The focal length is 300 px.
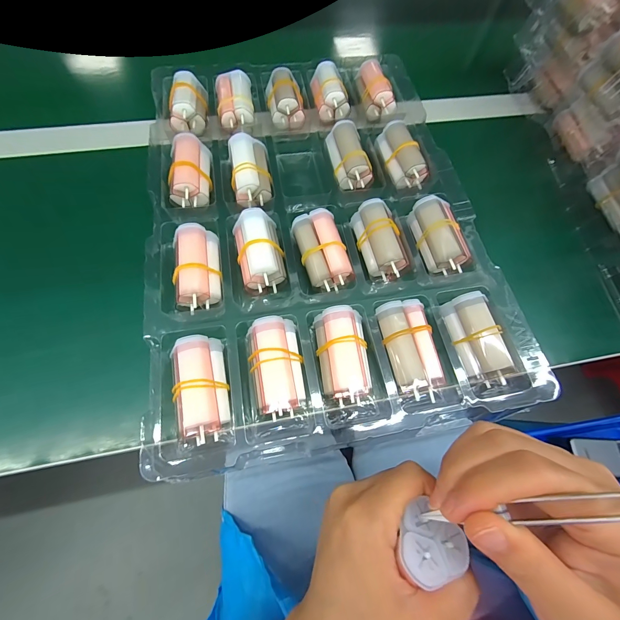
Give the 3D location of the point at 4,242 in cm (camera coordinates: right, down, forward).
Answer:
(-92.1, -20.5, 89.1)

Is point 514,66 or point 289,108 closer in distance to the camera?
point 289,108

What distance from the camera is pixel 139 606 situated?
63.4 cm

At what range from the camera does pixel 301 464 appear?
34.9 centimetres

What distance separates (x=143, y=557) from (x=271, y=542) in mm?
576

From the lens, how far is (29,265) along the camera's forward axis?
0.947 meters

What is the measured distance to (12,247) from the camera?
2.957 feet

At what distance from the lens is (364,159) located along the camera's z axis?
0.894ft

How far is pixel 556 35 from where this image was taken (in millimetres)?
322

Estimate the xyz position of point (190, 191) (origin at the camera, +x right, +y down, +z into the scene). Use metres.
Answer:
(-0.106, -0.106, 0.263)

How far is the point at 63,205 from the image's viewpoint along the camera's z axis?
1.035m

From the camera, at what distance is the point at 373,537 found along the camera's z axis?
5.54 inches

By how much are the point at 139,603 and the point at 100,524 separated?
0.606 feet

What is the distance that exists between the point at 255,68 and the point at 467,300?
33.7 cm

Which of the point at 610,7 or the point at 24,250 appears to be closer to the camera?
the point at 610,7

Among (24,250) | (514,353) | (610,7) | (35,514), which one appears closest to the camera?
(514,353)

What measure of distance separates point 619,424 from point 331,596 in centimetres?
62.7

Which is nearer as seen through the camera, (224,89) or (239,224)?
(239,224)

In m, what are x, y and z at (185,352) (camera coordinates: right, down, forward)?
(-0.084, 0.029, 0.199)

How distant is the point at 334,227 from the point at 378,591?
9.00 inches

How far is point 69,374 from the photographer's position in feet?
3.131

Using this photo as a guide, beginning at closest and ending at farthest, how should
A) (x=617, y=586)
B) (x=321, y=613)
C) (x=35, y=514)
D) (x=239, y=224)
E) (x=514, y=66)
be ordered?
(x=617, y=586)
(x=321, y=613)
(x=239, y=224)
(x=514, y=66)
(x=35, y=514)

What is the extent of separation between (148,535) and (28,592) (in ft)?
0.805
